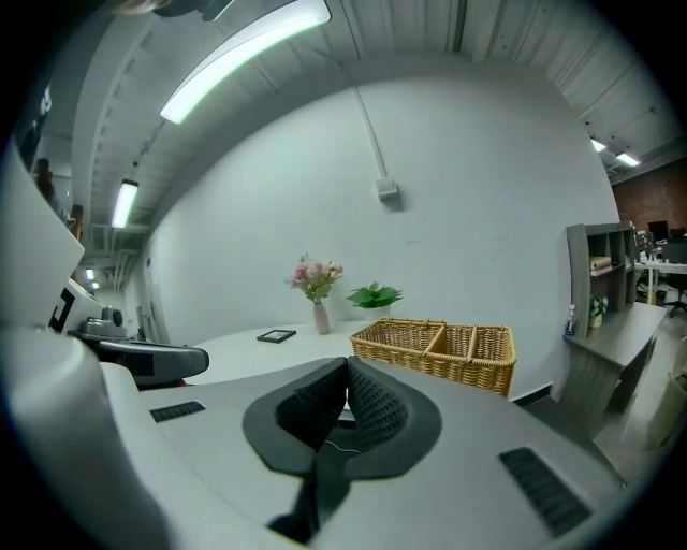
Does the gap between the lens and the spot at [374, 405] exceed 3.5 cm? yes
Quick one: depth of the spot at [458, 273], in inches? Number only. 26.1
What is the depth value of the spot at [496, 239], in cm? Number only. 60.4
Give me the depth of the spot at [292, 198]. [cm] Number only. 87.2
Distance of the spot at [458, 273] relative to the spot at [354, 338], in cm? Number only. 60.7
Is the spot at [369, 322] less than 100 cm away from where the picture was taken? yes
